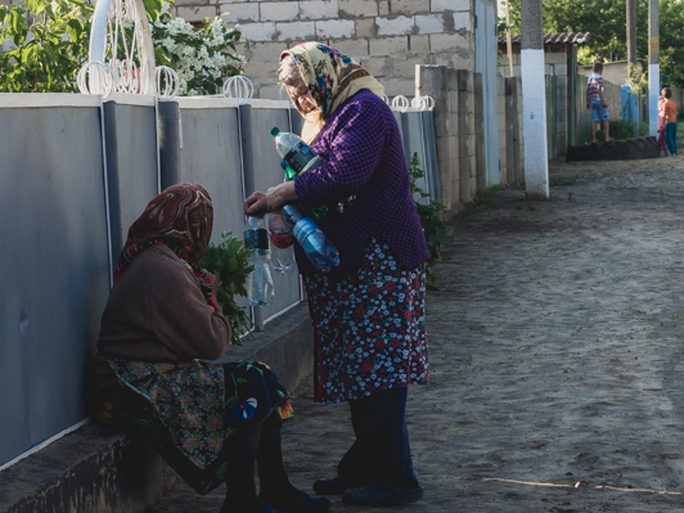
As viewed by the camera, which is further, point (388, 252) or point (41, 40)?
point (41, 40)

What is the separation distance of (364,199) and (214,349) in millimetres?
779

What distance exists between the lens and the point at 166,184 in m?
5.79

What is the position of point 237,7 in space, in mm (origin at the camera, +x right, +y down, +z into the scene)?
(-1371, -3272, 17228)

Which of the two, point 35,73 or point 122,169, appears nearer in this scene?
point 122,169

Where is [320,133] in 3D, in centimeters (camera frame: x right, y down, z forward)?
(-8, -45, 475)

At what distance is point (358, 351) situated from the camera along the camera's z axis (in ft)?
15.5

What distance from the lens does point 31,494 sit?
391 centimetres

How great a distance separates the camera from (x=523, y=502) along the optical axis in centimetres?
495

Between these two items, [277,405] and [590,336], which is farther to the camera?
[590,336]

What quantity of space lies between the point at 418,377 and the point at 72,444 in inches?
49.6

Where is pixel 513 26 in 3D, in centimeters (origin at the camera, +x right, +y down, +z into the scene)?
(480, -643, 3633)

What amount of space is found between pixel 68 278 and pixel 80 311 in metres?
0.16

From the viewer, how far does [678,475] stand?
17.5ft

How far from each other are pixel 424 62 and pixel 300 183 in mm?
12746

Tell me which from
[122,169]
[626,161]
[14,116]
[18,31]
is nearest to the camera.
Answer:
[14,116]

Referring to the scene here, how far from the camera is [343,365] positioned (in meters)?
4.75

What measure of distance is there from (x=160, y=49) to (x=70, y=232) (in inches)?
237

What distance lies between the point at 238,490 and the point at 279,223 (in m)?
0.98

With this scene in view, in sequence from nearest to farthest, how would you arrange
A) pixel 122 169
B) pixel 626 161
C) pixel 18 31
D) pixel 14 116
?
pixel 14 116
pixel 122 169
pixel 18 31
pixel 626 161

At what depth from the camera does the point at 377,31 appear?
17080mm

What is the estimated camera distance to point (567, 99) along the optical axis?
2746cm

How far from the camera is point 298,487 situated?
17.2 ft
